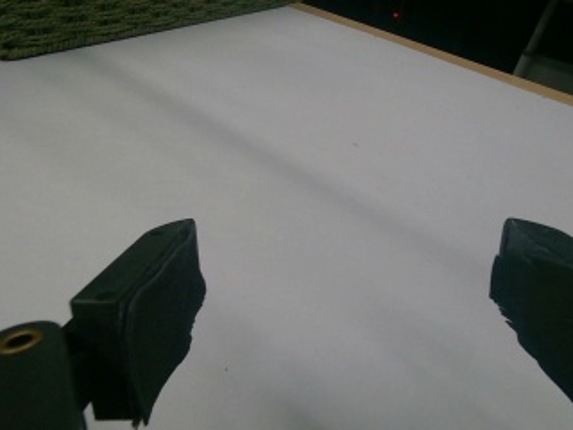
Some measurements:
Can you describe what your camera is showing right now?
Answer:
Two dark gripper jaws are open over a mostly bare white surface with a light brown edge, and a green woven item sits at the top left.
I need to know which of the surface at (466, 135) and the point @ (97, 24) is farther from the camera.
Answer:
the point @ (97, 24)
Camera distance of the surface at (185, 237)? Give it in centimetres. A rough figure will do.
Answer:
9 centimeters
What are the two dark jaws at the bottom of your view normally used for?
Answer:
Gripping and holding objects
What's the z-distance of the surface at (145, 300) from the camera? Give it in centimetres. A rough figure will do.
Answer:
7 centimeters
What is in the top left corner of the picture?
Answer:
A green woven item
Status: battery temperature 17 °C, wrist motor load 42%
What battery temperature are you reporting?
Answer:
17 °C
